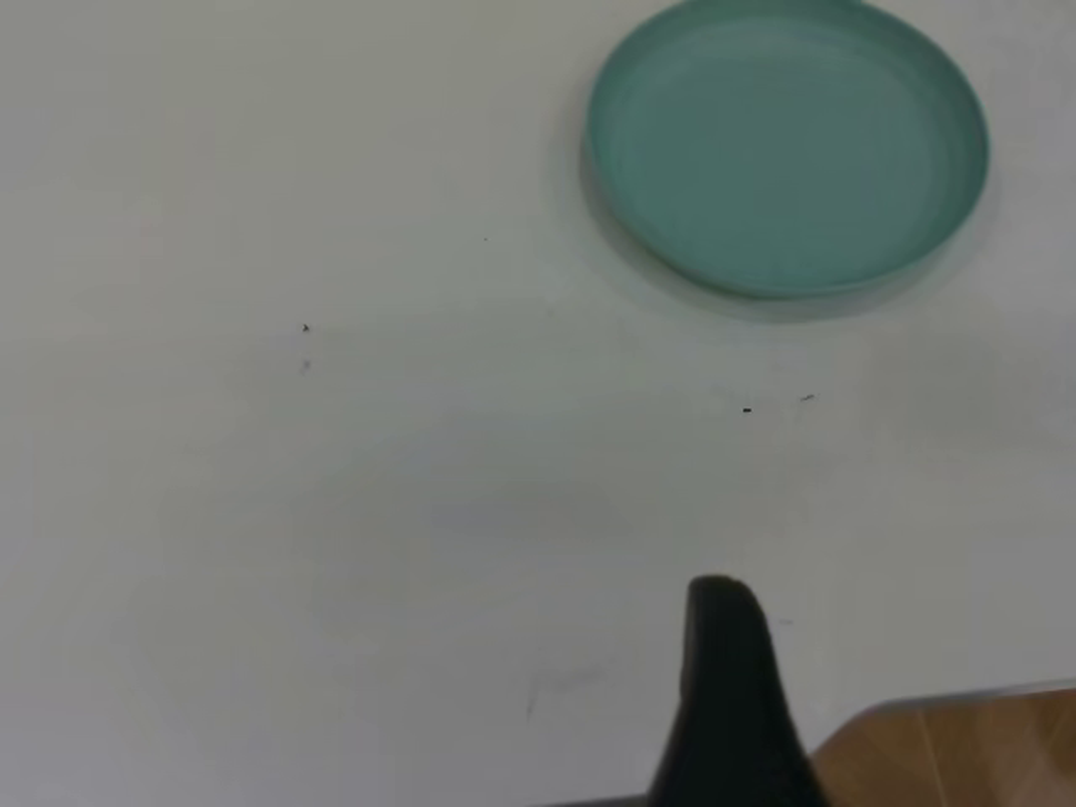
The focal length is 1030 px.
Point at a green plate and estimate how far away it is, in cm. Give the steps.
Pixel: (791, 147)
Endpoints: (587, 148), (987, 148)
Apparent size = 987 - 587 = 400 px
Physical size ≈ 19.6 cm
Distance from the camera = focal length * physical size / apparent size = 1030 * 19.6 / 400 = 50.5 cm
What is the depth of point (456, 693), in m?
0.414
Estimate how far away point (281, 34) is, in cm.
57.9
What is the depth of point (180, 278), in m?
0.507
